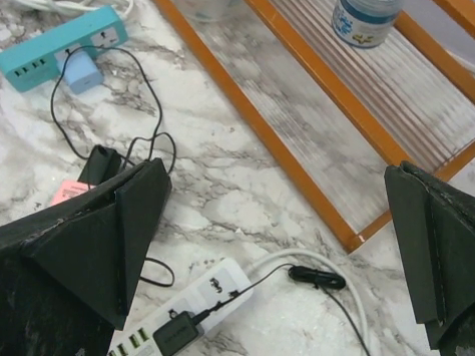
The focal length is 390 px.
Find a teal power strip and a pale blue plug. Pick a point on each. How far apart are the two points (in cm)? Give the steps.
Teal power strip: at (29, 64), depth ≈ 48.6 cm
Pale blue plug: at (82, 74), depth ≈ 50.8 cm
Gap across the image ≈ 5.6 cm
Depth gap = 50.8 - 48.6 = 2.2 cm
Straight-line distance = √(gap across the image² + depth gap²) = √(5.6² + 2.2²) = 6.0 cm
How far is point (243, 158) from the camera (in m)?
0.512
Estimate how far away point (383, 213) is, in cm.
50.0
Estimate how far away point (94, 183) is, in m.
0.421
